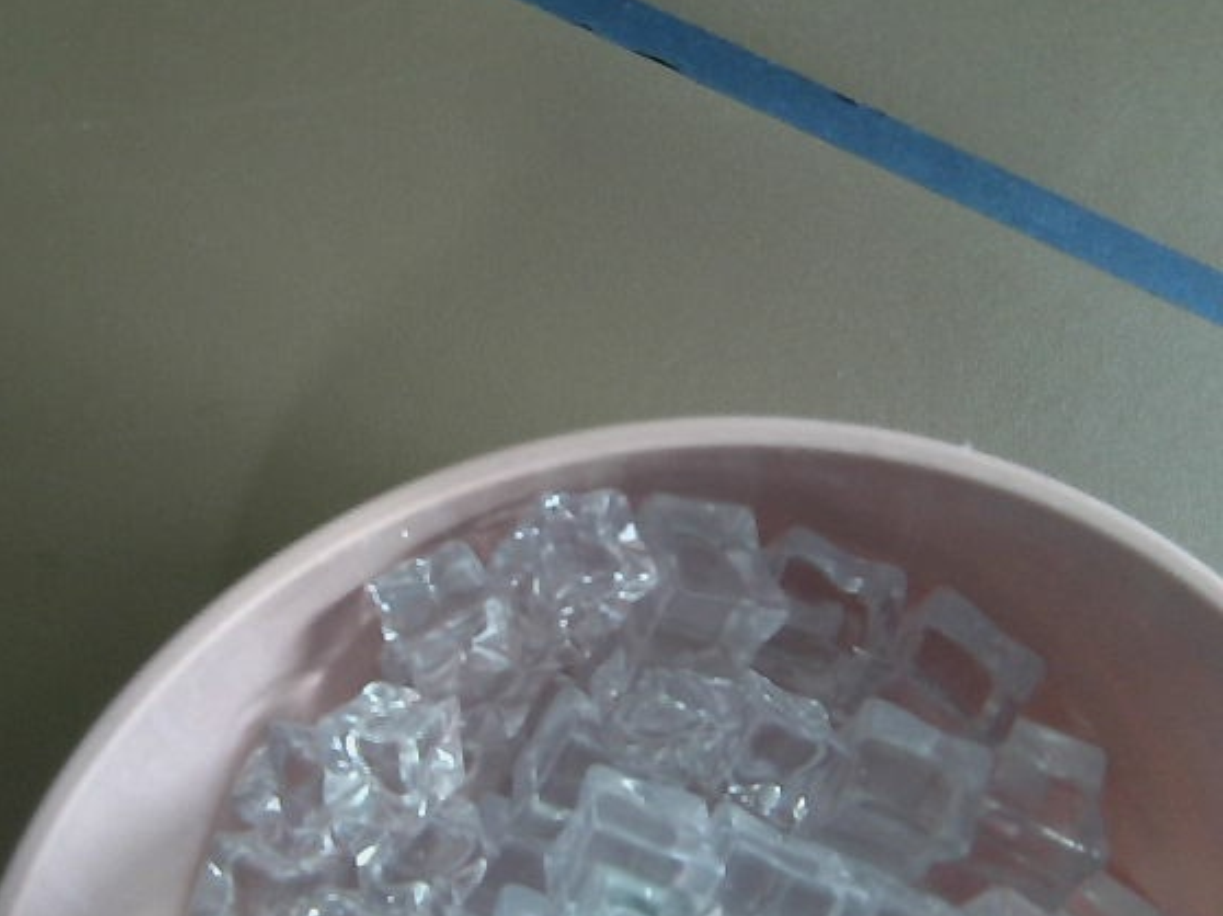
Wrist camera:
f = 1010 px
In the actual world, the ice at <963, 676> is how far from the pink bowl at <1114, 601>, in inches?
1.5 inches.

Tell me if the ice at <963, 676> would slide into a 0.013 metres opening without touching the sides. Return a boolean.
False

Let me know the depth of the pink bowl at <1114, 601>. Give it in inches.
5.6 inches.

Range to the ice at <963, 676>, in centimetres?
17.7 centimetres.

